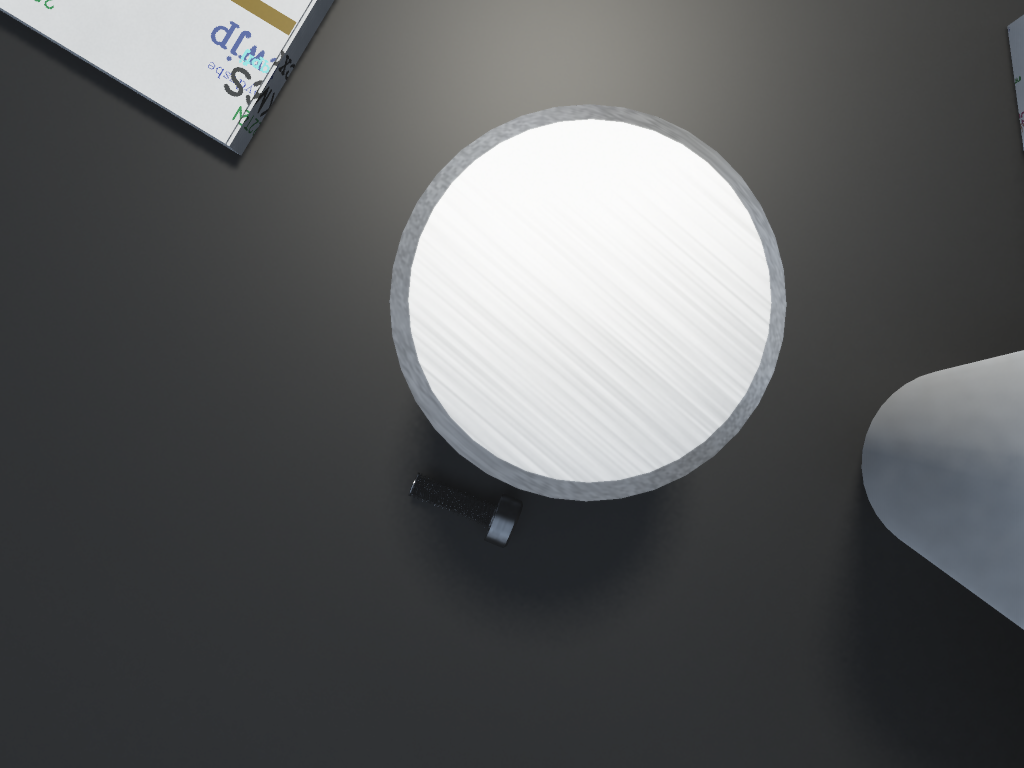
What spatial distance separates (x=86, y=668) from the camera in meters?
0.269

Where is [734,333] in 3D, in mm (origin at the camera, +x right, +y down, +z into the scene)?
(40, -9, 157)

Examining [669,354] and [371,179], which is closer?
[669,354]

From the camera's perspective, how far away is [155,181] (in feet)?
0.877

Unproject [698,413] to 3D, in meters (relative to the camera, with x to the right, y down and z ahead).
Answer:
(0.034, 0.005, 0.158)

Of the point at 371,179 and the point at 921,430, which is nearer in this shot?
the point at 921,430

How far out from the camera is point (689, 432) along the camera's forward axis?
0.517 feet

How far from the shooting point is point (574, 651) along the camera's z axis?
0.268 meters

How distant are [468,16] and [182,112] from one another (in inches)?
3.57

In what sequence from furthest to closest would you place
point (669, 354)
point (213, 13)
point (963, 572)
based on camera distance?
point (213, 13)
point (963, 572)
point (669, 354)

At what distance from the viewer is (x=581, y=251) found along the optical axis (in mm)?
157

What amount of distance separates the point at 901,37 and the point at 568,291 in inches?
7.04

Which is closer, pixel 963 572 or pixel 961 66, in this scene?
pixel 963 572

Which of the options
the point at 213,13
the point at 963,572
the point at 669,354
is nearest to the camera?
the point at 669,354

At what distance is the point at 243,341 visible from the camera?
0.878 feet

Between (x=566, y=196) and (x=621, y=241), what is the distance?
13mm

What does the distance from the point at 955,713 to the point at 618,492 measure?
0.180 meters

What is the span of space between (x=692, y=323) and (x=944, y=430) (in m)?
0.091

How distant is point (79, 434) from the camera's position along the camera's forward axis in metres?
0.268

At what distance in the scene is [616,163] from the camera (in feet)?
0.516

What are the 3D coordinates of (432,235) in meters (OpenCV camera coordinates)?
(-0.014, -0.027, 0.157)

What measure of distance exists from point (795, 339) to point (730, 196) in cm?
12.2

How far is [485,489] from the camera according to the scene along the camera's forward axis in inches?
10.55
